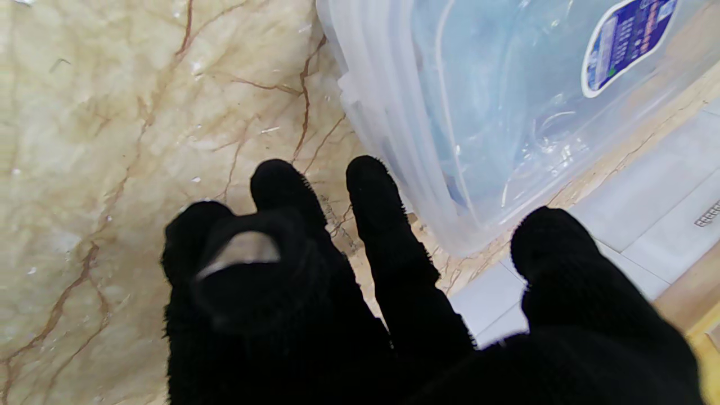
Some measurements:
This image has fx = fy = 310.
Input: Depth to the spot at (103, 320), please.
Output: 17.0 centimeters
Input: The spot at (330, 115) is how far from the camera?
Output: 16.4 centimeters
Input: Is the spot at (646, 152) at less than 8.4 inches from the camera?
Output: Nope
